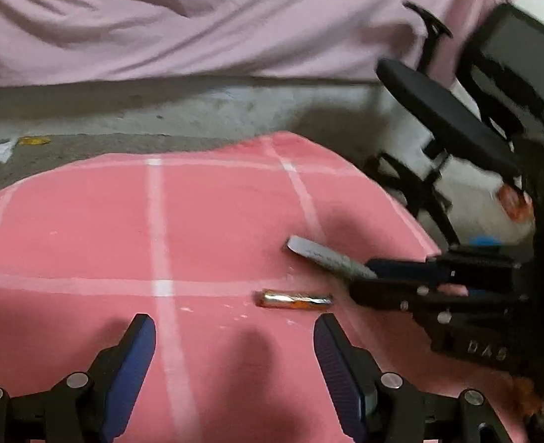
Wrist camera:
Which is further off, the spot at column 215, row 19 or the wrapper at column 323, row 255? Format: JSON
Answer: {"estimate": "spot at column 215, row 19"}
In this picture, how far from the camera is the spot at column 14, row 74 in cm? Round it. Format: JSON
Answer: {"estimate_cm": 57}
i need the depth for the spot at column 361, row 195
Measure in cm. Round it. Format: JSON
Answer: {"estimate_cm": 26}
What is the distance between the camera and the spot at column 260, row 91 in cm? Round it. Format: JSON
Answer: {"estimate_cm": 99}
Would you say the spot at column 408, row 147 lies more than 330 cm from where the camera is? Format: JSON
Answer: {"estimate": false}
